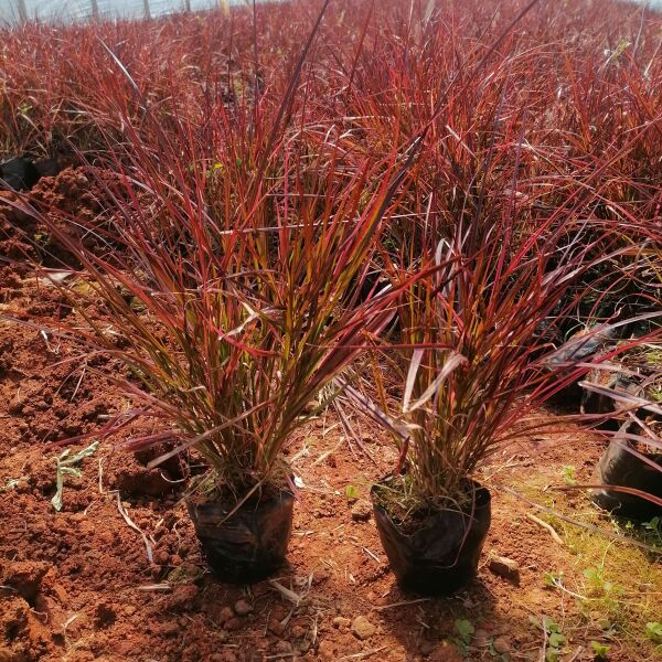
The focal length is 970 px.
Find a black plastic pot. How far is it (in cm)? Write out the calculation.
Position in the image: (437, 545)
Edges: (391, 567), (491, 518)
Span in pixels = √((491 - 391)² + (567 - 518)²) = 111 px
Physical span ≈ 12.0 cm
Distance = focal length · physical span / span in pixels = 970 · 12.0 / 111 = 104.9 cm
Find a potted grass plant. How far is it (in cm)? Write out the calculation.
Position in the image: (231, 326)
Edges: (227, 577), (231, 157)
Span in pixels = √((231 - 227)² + (577 - 157)²) = 420 px
Physical span ≈ 45.3 cm
Distance = focal length · physical span / span in pixels = 970 · 45.3 / 420 = 104.6 cm
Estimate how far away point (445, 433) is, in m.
1.010
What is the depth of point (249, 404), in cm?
104.9
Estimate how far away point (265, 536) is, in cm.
105.7
